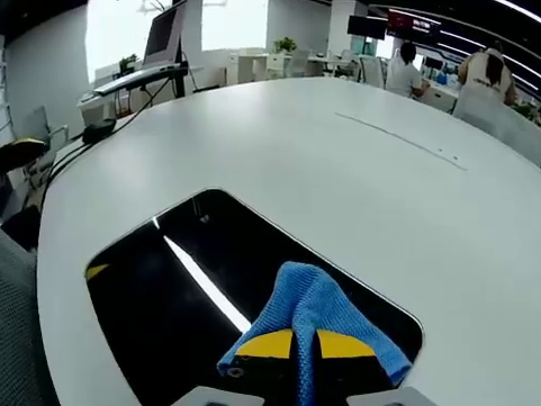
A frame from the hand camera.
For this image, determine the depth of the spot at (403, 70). 69.9 in
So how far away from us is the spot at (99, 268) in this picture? 6.2 in
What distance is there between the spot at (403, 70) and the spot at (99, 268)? 100.2 in
